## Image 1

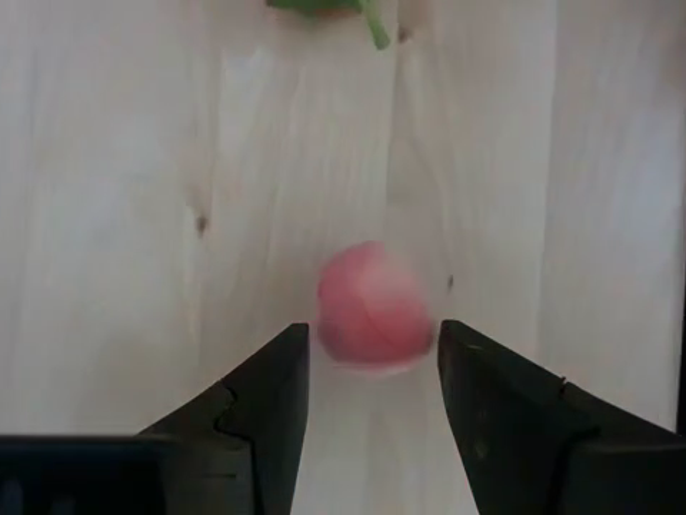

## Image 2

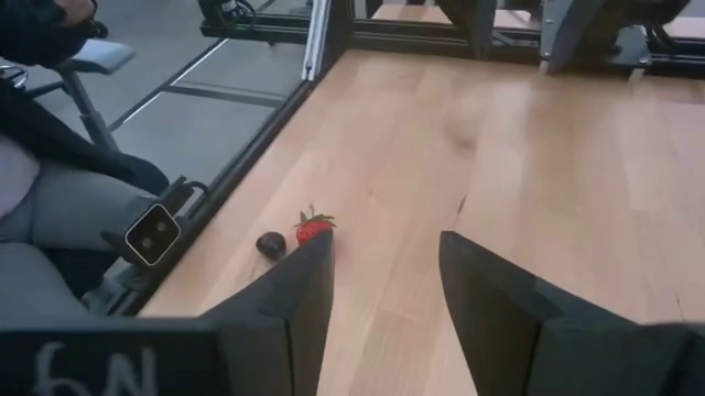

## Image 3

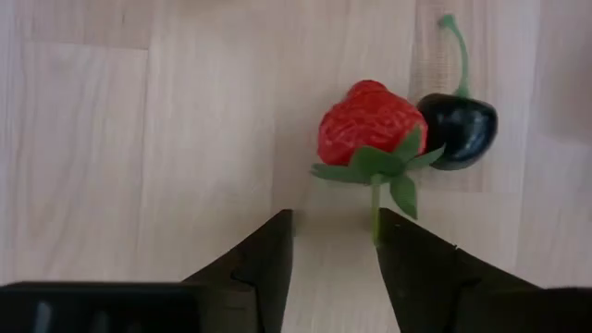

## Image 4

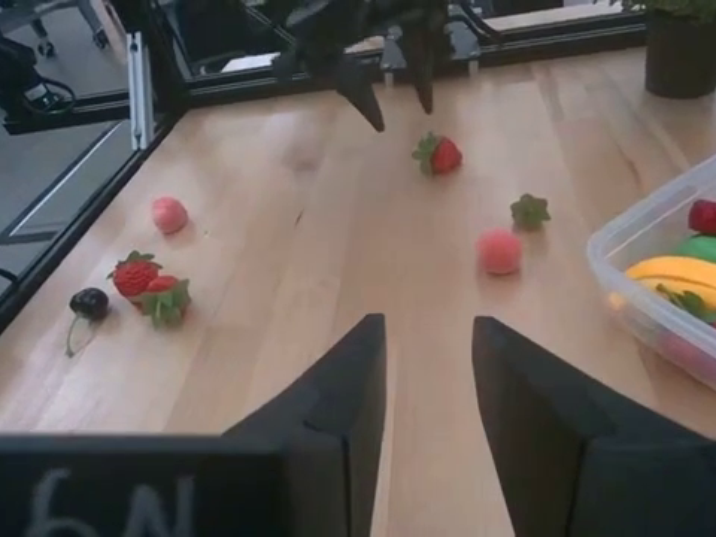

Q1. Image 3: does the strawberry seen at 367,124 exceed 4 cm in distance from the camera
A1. yep

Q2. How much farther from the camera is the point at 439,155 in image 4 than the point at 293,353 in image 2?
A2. 36.8 cm

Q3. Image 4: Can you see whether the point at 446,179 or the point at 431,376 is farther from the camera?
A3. the point at 446,179

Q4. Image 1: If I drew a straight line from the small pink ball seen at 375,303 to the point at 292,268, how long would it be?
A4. 2.6 cm

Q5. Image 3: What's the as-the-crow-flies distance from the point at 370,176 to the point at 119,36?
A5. 9.6 cm

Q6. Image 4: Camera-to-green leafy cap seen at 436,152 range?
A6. 43.6 cm

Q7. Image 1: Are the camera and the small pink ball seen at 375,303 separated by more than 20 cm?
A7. nope

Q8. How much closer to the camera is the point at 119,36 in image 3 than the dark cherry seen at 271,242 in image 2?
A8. 20.8 cm

